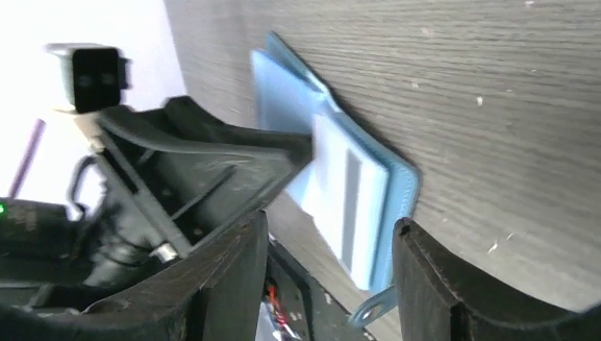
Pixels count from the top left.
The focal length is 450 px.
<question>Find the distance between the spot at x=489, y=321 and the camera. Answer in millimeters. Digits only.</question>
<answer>58</answer>
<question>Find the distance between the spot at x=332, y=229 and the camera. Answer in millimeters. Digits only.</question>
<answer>267</answer>
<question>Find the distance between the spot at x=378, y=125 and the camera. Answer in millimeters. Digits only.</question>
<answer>214</answer>
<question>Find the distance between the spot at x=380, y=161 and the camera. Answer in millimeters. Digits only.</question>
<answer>206</answer>
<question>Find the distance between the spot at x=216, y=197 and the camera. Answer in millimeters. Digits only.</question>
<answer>266</answer>
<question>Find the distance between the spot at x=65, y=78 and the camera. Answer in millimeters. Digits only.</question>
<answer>286</answer>
